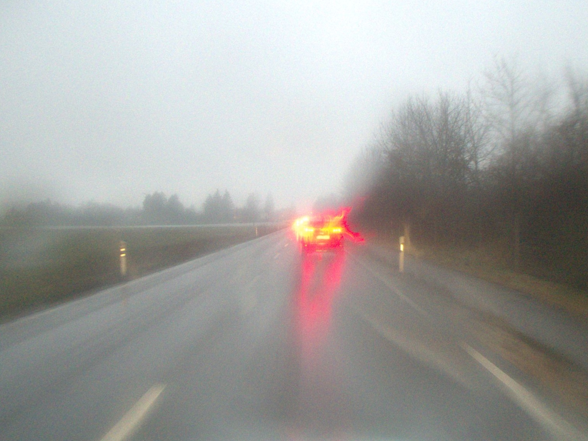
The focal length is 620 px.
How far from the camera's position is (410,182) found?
5215 cm

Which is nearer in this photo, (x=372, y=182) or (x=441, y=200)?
(x=441, y=200)

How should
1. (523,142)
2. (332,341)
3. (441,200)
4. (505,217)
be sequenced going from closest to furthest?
(332,341) → (523,142) → (505,217) → (441,200)

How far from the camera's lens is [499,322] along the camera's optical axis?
33.0 feet

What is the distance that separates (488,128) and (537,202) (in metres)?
12.6

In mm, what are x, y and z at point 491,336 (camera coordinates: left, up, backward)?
(-2859, -1604, -8852)

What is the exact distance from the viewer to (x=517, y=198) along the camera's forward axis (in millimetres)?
22231

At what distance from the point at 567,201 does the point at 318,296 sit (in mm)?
9712

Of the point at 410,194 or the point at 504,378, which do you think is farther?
the point at 410,194

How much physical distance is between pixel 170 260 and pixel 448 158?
76.9 ft

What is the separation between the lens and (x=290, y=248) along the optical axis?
24409 mm

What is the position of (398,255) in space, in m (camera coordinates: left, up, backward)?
(-3.23, -1.05, -19.09)

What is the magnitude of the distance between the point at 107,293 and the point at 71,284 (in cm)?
158

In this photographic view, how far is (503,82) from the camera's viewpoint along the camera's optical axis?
33.2 meters

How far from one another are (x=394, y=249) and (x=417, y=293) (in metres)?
5.41

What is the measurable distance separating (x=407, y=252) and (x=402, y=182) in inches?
1306

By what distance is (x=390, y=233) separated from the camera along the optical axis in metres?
19.2

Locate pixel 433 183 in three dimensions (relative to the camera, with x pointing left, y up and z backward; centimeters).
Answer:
(-1049, 263, -4627)

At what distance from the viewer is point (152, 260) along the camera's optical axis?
26.4m

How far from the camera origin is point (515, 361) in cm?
729

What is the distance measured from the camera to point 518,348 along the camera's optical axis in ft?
26.5

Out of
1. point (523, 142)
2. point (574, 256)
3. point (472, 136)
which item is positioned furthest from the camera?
point (472, 136)

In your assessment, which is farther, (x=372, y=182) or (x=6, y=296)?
(x=372, y=182)
